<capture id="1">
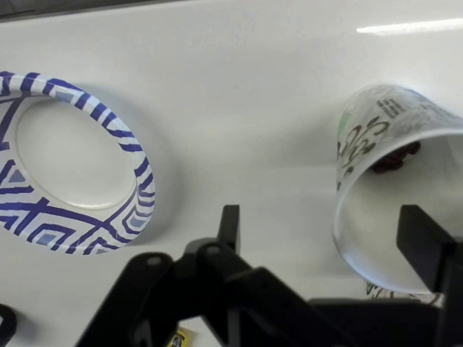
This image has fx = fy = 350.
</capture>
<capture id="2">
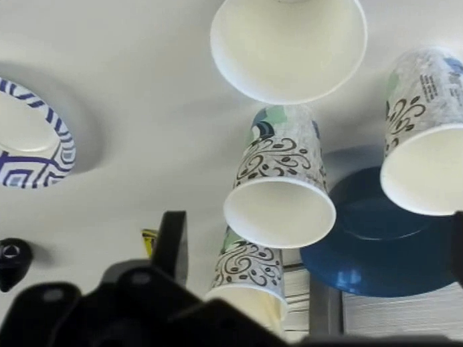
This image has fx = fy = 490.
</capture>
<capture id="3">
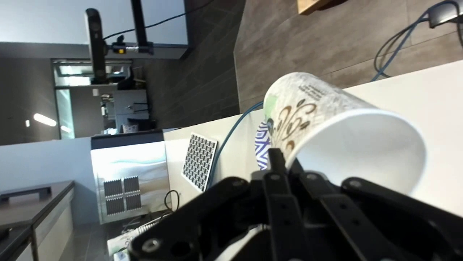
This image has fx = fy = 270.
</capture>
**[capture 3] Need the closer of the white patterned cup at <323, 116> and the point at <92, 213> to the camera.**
white patterned cup at <323, 116>

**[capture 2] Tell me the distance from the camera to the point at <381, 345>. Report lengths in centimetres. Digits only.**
9.5

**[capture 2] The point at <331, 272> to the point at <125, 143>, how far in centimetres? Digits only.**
26.4

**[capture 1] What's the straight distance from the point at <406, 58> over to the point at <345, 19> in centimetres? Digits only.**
4.9

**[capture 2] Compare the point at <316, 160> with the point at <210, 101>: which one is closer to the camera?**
point at <316, 160>

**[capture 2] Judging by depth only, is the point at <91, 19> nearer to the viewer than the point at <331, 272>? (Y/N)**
Y

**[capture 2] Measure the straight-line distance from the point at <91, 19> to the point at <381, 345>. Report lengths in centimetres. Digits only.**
39.7

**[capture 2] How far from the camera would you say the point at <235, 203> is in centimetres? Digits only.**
40.5

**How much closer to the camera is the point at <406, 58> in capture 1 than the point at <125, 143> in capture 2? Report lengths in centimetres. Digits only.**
30.7

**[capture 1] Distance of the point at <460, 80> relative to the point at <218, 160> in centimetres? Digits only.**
18.3

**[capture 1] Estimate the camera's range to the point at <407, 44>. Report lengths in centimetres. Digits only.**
22.2

